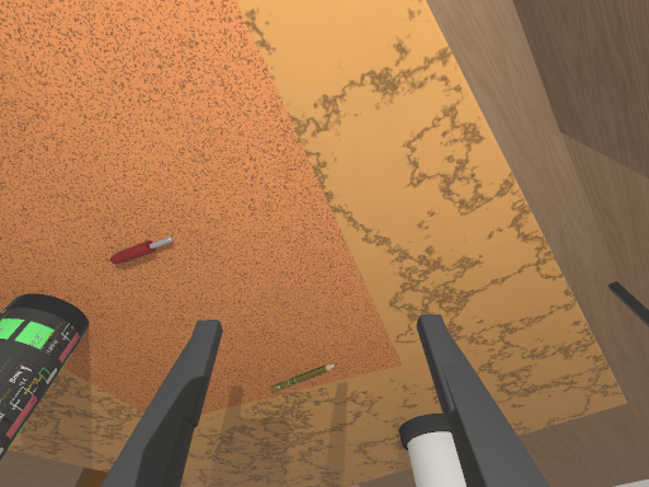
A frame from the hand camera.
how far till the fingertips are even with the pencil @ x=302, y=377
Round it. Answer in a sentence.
Along where the gripper points, the separation between its tips and the pencil @ x=302, y=377 is 4 inches.

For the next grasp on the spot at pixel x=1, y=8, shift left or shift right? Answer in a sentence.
Relative to the gripper, the spot at pixel x=1, y=8 is on the left.

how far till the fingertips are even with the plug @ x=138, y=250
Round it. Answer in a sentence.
Ignoring sideways offset, the plug @ x=138, y=250 is ahead of the fingertips along the gripper's pointing direction by 4 inches.

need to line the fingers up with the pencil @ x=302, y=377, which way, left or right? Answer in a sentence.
In the photo, the pencil @ x=302, y=377 is found to the left of the gripper.

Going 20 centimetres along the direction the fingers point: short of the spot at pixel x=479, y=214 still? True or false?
False

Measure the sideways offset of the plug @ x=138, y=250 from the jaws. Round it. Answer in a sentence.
The left/right displacement of the plug @ x=138, y=250 relative to the tool tip is 5 inches to the left.

